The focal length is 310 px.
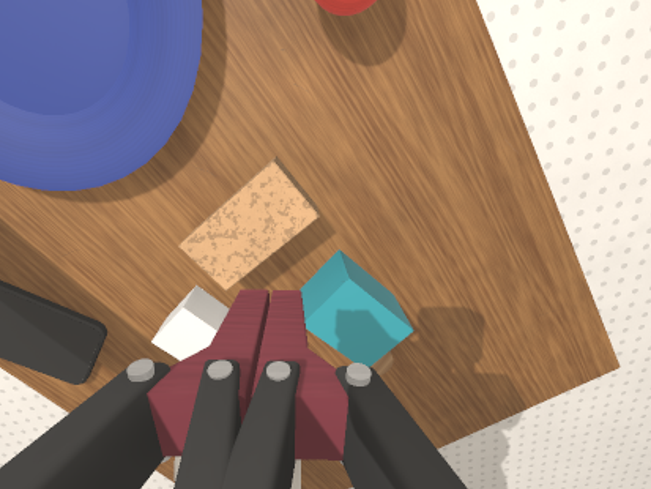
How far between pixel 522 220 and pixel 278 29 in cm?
19.6

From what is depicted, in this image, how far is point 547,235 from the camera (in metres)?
0.235

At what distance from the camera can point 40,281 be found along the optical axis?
0.688 feet

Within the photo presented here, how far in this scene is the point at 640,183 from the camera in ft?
0.751

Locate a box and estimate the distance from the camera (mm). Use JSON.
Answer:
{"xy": [251, 224], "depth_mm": 182}

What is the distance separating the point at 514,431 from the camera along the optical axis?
31.1 centimetres

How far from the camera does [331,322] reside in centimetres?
19.0

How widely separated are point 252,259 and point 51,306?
0.162 m

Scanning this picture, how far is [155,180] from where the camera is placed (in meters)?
0.194

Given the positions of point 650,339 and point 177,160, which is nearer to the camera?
point 177,160

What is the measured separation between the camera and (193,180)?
0.197 meters

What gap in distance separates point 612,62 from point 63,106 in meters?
0.314

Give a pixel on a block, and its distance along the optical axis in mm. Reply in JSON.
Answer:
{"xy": [353, 311], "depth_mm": 189}

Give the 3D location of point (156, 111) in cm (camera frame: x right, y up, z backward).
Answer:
(-9.4, 7.2, -16.9)

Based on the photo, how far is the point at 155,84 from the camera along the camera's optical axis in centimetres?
16.6

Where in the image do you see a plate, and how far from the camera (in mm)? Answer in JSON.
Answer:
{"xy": [48, 65], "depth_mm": 164}

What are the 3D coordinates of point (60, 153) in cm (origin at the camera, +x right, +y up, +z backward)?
(-15.5, 5.2, -17.2)

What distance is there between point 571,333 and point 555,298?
0.135ft
